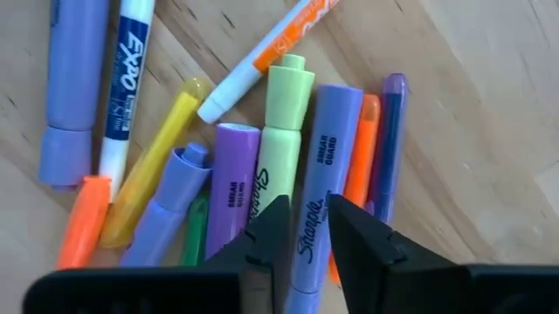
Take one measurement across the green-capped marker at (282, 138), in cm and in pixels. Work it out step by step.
True size ~ 1.6 cm
Opposite edges: (262, 135), (301, 141)
Size in pixels = sqrt((301 - 262)**2 + (141 - 135)**2) = 39 px
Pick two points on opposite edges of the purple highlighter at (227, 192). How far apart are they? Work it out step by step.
True size ~ 1.7 cm
Opposite edges: (210, 190), (250, 195)
Size in pixels = sqrt((250 - 210)**2 + (195 - 190)**2) = 40 px
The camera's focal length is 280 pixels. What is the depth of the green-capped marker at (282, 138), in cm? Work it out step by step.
Distance from the camera = focal length * true size / size in pixels = 280 * 1.6 / 39 = 11.5 cm
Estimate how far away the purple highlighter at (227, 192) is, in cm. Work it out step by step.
Distance from the camera = focal length * true size / size in pixels = 280 * 1.7 / 40 = 11.9 cm
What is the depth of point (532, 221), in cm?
14.1
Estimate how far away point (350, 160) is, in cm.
12.1
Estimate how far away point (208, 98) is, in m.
0.117
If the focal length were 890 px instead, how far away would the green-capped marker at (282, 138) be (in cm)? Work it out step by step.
Distance from the camera = focal length * true size / size in pixels = 890 * 1.6 / 39 = 36.5 cm
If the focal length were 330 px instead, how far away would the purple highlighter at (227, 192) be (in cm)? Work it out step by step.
Distance from the camera = focal length * true size / size in pixels = 330 * 1.7 / 40 = 14.0 cm
